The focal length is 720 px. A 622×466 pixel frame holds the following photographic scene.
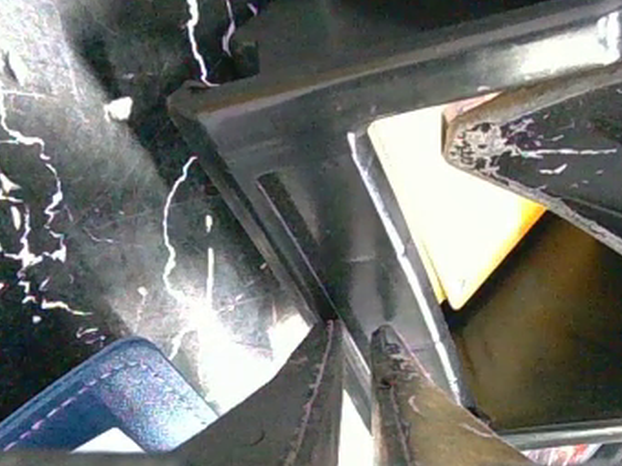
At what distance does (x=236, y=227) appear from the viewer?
0.542 ft

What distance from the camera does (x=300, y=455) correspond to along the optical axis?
0.08 meters

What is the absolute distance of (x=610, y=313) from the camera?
0.625ft

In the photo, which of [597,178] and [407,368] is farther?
[597,178]

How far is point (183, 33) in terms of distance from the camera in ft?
0.46

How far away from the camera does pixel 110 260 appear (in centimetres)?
14.6

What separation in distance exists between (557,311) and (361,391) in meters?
0.07

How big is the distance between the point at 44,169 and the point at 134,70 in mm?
24

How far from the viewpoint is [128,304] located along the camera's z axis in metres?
0.15

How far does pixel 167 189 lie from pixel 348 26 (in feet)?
0.17

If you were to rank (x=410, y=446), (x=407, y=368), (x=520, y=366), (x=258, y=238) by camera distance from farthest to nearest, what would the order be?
(x=520, y=366)
(x=258, y=238)
(x=407, y=368)
(x=410, y=446)

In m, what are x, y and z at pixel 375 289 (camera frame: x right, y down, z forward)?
(0.013, 0.011, 0.141)

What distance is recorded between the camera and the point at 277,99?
0.356 feet

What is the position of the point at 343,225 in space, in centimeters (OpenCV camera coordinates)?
(0.6, -0.1, 12.8)

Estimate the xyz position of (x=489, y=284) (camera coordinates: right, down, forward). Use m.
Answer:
(0.055, 0.016, 0.218)

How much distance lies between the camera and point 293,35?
13.2 centimetres

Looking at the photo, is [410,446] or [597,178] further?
[597,178]

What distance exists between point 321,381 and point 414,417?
2.3 centimetres

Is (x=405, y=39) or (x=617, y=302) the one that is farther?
(x=617, y=302)

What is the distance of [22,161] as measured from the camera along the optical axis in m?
0.13

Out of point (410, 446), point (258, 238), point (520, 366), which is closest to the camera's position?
point (410, 446)

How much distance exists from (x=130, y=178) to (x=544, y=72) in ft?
0.27

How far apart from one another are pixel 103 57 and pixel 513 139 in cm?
8.1
